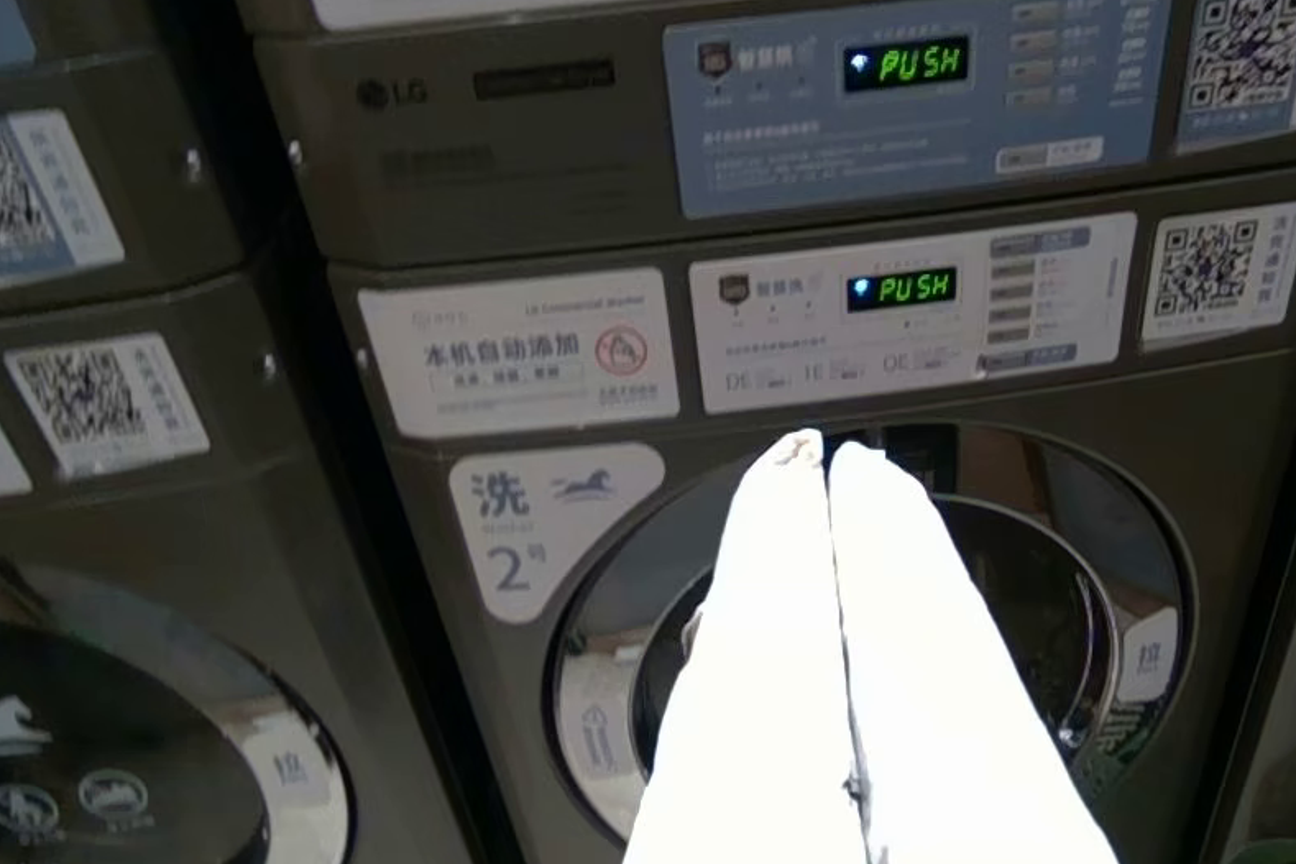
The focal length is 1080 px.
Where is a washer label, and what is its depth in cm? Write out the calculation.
Position in the image: (891, 317)
Edge pixels: (697, 339), (1125, 290)
Apparent span = √((1125 - 697)² + (339 - 290)²) = 431 px
Real span ≈ 27.7 cm
Depth = focal length × real span / apparent span = 1080 × 27.7 / 431 = 69.4 cm
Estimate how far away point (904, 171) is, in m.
0.628
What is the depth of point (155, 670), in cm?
83.3
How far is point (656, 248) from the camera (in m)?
0.644
